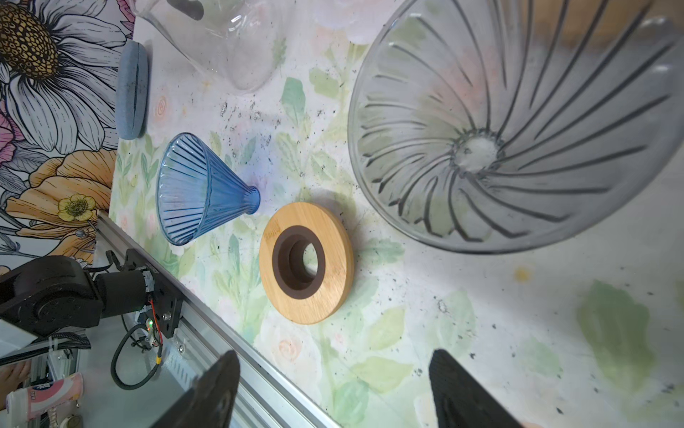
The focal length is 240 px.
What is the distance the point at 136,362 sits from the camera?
42.6 centimetres

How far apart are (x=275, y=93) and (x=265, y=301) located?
217 millimetres

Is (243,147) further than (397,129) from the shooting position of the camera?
Yes

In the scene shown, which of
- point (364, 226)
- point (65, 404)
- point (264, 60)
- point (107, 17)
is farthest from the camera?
point (65, 404)

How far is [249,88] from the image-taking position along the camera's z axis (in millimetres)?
289

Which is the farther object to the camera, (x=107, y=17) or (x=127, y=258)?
(x=107, y=17)

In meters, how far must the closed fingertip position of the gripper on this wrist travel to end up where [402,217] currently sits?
0.064

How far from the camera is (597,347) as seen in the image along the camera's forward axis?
0.131m

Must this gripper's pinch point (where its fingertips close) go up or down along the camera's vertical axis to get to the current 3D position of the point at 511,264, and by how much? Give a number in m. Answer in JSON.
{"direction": "up", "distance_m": 0.028}

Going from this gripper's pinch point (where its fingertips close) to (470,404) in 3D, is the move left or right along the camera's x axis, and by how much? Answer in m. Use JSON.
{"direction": "right", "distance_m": 0.039}

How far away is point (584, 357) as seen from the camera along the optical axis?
5.26 inches

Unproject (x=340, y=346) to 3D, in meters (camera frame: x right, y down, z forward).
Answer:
(0.005, 0.101, 0.216)

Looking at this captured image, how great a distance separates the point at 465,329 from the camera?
16.4 centimetres

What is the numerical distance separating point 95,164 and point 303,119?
0.589 metres

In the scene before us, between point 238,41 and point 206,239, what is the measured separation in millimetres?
244

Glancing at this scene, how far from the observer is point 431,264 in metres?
0.177

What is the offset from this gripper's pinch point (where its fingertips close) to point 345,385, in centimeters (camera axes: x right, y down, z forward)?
(1.0, 8.1, 11.8)

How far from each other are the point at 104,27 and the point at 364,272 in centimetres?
72.0

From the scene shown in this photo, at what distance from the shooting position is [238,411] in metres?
0.286

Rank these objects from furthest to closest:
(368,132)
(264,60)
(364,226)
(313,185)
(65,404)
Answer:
1. (65,404)
2. (264,60)
3. (313,185)
4. (364,226)
5. (368,132)

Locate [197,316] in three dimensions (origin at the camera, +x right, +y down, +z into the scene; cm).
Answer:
(-19.5, 11.8, 33.9)

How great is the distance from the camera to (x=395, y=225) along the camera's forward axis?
10.5 centimetres

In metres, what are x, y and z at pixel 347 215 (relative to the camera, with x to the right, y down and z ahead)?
(0.011, -0.009, 0.216)

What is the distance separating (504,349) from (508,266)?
0.163 feet

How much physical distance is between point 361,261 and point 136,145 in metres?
0.512

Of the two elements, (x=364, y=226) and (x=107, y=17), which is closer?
(x=364, y=226)

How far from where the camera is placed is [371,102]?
11.7 cm
